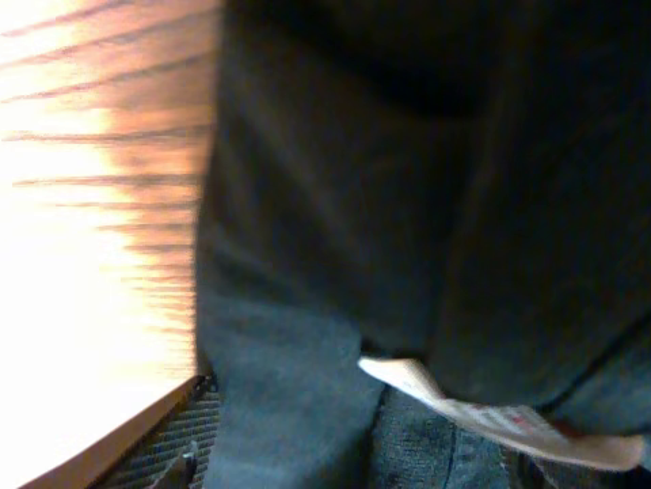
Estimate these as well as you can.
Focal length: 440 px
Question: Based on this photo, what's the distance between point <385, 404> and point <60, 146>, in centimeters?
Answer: 9

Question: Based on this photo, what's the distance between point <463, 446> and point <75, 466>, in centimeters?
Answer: 9

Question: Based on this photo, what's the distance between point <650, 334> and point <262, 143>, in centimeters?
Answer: 8

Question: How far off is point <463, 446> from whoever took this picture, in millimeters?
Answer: 109

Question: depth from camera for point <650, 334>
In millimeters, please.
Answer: 80

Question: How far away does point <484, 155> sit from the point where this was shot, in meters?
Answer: 0.07

